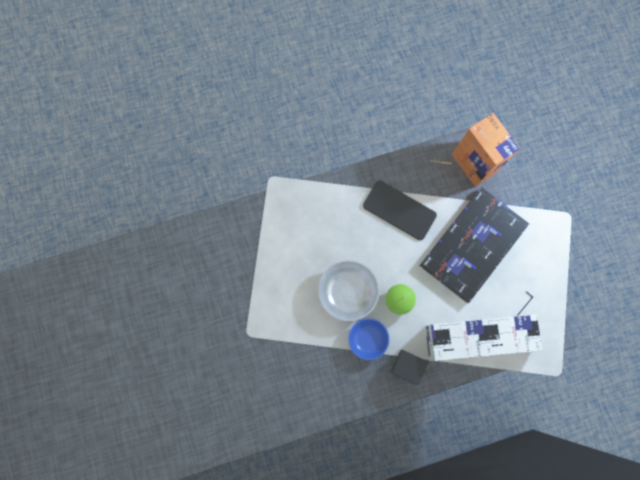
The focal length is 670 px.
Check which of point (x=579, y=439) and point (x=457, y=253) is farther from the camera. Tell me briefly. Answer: Point (x=579, y=439), it's more distant.
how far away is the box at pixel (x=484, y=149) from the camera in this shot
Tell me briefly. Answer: About 1.32 metres.
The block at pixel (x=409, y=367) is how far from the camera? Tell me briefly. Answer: It's about 1.37 metres away.
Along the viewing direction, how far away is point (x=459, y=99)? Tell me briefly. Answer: 2.16 metres or so.
